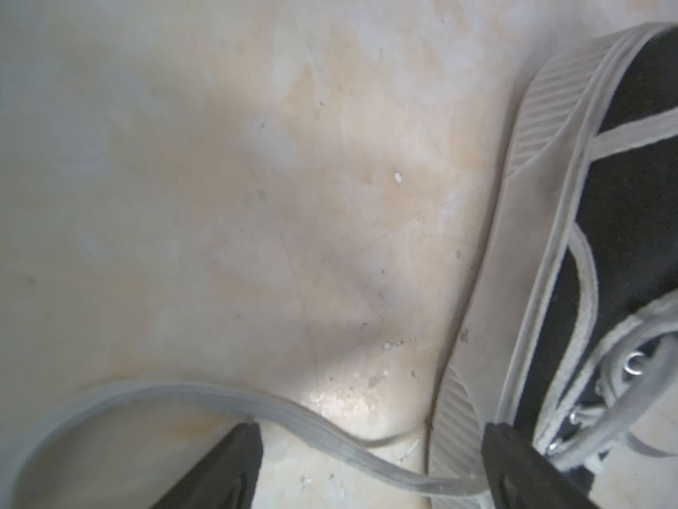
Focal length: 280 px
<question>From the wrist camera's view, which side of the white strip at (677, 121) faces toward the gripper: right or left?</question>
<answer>left</answer>
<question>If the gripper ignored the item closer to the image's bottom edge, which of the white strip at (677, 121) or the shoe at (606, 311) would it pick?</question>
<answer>the white strip</answer>
